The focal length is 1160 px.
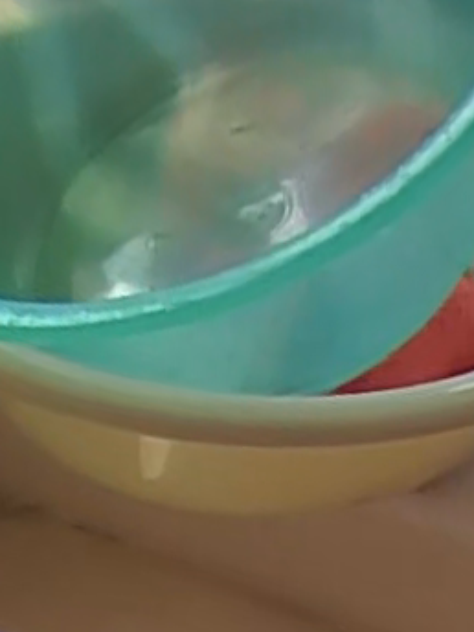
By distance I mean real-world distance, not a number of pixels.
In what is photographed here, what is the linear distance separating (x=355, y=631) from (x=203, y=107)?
0.27m

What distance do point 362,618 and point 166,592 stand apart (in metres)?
0.11

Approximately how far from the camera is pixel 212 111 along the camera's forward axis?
591mm

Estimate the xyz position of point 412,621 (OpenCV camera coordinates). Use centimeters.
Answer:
(8.5, 14.8, 54.3)

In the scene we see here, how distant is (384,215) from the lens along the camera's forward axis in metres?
0.36

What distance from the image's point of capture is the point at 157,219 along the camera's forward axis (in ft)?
2.00

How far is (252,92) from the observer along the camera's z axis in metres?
0.58

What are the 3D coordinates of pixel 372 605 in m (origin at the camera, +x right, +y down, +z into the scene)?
(0.067, 0.142, 0.556)

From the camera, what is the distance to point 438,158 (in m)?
0.36

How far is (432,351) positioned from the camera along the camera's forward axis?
0.46 meters

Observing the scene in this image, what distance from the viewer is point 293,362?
1.393ft

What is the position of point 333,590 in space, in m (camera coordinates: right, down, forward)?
(0.048, 0.137, 0.566)

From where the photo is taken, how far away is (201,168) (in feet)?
1.97

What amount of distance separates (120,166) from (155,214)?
0.099 feet

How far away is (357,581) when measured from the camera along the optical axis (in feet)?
1.83

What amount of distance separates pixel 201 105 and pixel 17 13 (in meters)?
0.09
